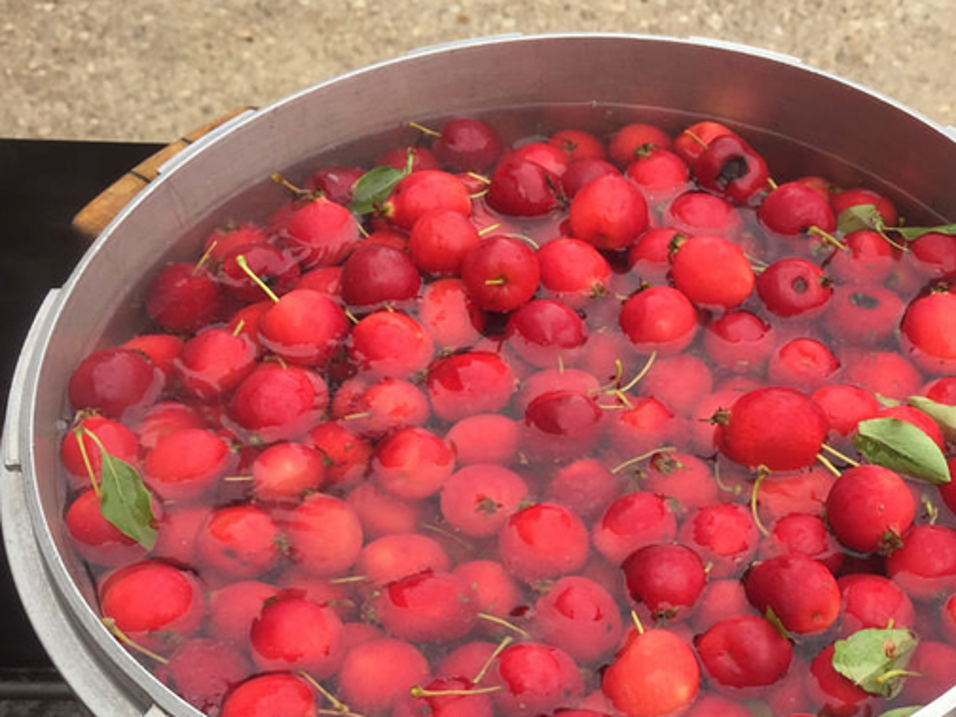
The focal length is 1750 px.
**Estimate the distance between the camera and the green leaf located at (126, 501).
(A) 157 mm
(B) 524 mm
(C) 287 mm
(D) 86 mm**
B

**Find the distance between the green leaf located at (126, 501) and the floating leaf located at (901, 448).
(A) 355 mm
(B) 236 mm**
B

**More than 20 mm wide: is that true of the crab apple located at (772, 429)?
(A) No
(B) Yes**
B

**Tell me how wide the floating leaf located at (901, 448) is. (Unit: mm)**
15 mm

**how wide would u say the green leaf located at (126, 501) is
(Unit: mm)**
16 mm

